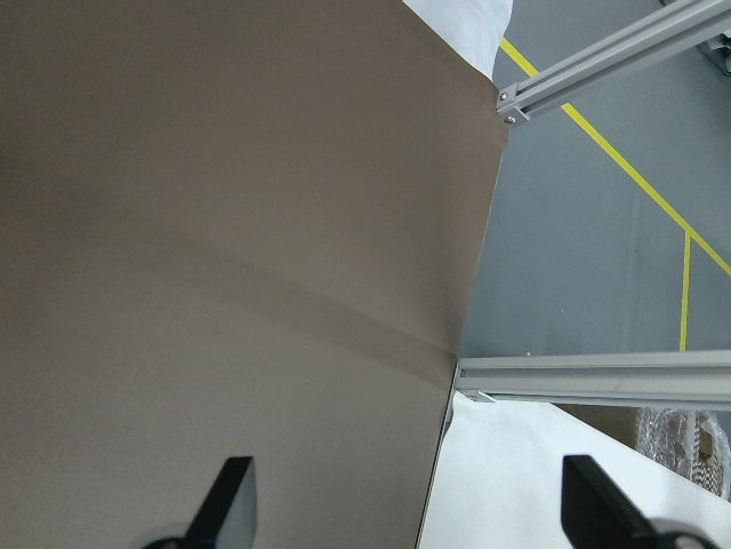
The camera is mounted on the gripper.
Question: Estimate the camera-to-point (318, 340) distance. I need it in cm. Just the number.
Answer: 46.9

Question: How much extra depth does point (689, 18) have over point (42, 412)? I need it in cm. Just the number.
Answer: 18.9

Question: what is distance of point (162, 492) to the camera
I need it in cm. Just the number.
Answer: 36.0

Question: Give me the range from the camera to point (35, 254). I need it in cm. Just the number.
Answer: 34.9

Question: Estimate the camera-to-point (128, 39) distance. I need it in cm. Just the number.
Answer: 42.8

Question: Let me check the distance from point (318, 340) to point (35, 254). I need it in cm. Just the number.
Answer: 22.5

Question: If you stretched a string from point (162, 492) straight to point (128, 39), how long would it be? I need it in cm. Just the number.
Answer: 35.0

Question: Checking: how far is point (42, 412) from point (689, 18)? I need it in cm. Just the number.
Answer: 64.9

